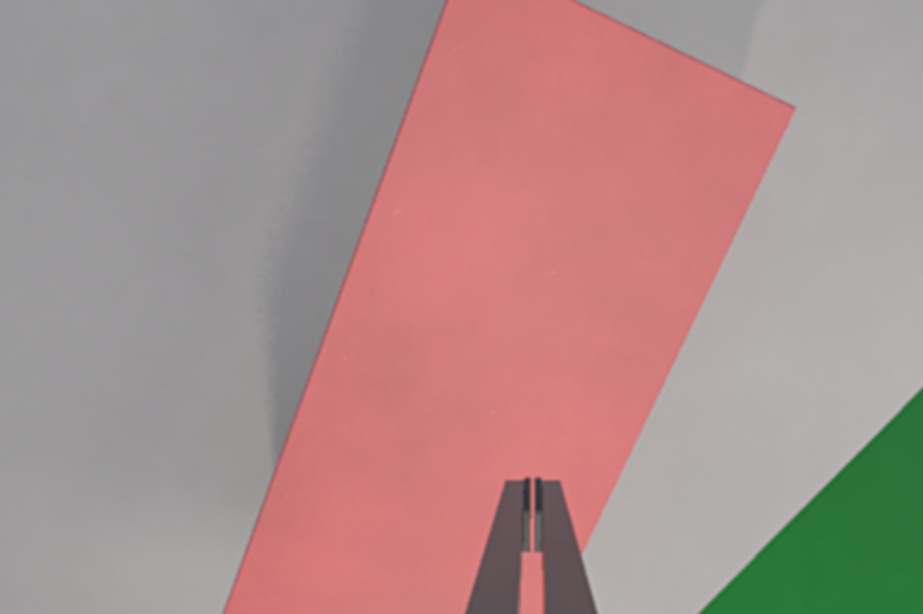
how far till the fingertips are even with the box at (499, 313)
(A) 0.07 metres
(B) 0.04 metres
A
In the picture from the camera on the wrist, what's the up/down difference between the box and the gripper's direction line?
(A) down by 0.03 metres
(B) up by 0.03 metres
B
Operator check: the box left or right of TCP?
(A) left
(B) right
A
How far do I shift left or right to line up with pixel (6, 209)?
(A) right by 0.21 metres
(B) left by 0.21 metres
B
is pixel (358, 363) left of the jaws
(A) No
(B) Yes
B
Let me know the depth of pixel (358, 363).
(A) 0.21 metres
(B) 0.45 metres
A
